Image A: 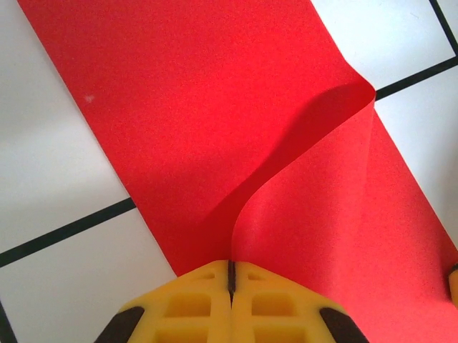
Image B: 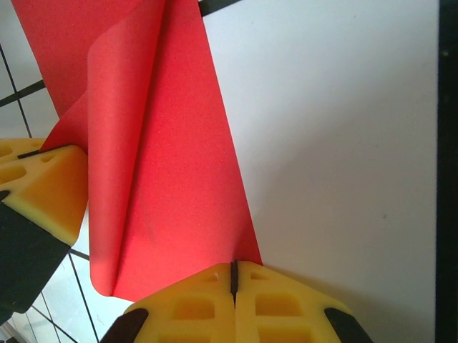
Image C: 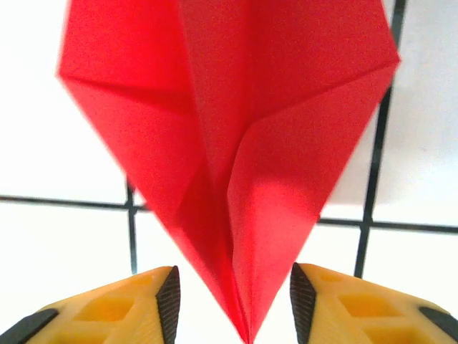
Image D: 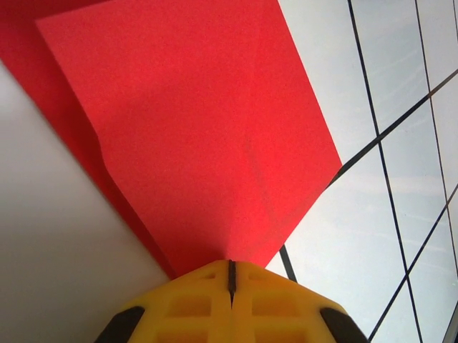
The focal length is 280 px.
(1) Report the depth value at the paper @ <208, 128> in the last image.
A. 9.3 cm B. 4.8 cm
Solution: A. 9.3 cm
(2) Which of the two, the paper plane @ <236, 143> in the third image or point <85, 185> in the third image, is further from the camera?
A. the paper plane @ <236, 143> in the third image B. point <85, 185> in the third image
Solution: B. point <85, 185> in the third image
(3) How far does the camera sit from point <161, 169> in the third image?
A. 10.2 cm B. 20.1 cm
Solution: A. 10.2 cm
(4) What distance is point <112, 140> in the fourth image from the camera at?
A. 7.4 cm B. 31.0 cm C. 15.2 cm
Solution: A. 7.4 cm
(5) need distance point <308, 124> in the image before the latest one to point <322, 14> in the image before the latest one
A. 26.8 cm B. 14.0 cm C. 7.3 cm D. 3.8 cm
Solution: D. 3.8 cm
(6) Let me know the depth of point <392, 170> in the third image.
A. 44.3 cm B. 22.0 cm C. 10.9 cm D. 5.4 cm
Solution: C. 10.9 cm
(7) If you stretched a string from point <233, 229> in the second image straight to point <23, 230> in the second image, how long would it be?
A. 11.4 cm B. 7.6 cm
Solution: B. 7.6 cm
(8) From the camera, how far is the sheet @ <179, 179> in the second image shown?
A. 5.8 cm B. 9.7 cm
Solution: B. 9.7 cm
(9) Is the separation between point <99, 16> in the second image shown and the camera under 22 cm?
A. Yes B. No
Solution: A. Yes
